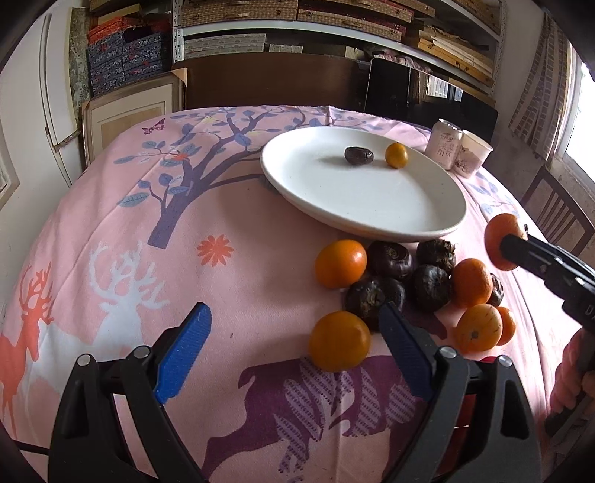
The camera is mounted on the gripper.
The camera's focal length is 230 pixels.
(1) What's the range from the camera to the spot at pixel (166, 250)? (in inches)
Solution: About 7.2 inches.
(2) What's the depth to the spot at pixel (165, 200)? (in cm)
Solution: About 22.6 centimeters.
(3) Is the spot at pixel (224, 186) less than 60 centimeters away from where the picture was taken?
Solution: Yes.
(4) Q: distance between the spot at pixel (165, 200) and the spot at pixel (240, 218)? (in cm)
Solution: About 9.8 centimeters.
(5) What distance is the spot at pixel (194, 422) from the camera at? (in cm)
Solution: About 9.9 centimeters.
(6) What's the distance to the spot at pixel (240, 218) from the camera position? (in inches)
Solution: About 8.5 inches.
